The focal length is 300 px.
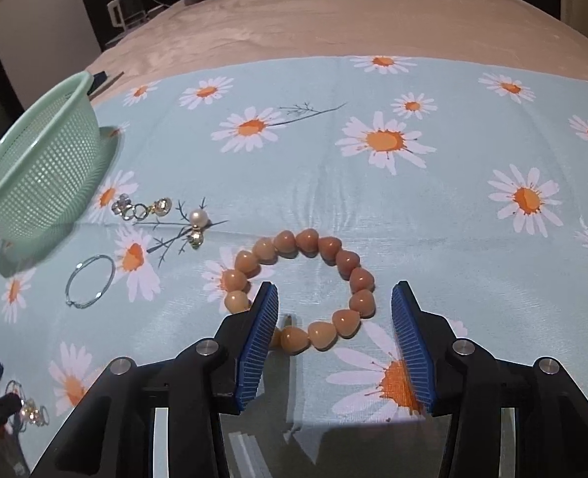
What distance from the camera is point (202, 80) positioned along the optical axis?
0.30 metres

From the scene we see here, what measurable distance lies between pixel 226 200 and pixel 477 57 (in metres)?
0.32

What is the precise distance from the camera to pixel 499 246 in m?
0.13

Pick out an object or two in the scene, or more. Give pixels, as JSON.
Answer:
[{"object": "bead bracelet", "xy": [301, 290]}]

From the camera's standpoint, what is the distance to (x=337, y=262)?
0.15 meters

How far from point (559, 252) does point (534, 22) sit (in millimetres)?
613

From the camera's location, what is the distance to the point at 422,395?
0.240 feet

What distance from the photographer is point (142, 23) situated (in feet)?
4.05

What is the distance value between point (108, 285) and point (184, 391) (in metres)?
0.14

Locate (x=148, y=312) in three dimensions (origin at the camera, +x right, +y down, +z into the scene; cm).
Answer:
(-8.2, 4.2, 15.3)

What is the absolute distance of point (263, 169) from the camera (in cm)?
19.9

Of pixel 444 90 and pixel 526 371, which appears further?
pixel 444 90

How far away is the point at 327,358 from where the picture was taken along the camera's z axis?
0.12 meters

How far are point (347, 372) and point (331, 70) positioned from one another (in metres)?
0.27

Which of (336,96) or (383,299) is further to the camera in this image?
(336,96)

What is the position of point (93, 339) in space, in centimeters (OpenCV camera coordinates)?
(-12.3, 6.2, 14.7)

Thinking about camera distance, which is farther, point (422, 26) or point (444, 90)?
point (422, 26)

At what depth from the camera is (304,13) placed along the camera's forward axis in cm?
43.6
